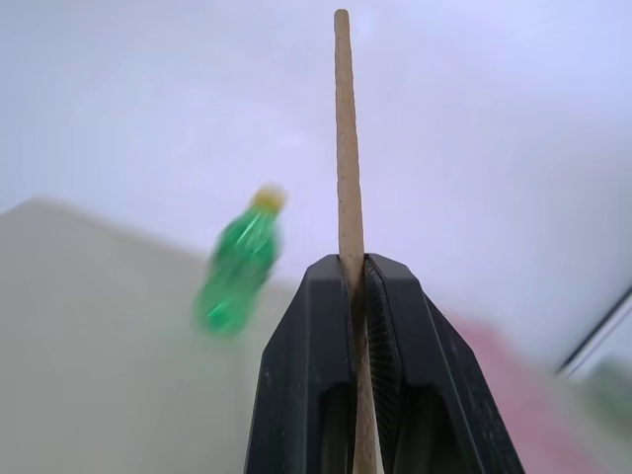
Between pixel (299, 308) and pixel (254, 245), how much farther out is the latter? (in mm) 329 millimeters
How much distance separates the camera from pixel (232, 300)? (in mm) 411 millimeters
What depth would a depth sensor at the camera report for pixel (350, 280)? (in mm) 89 millimeters
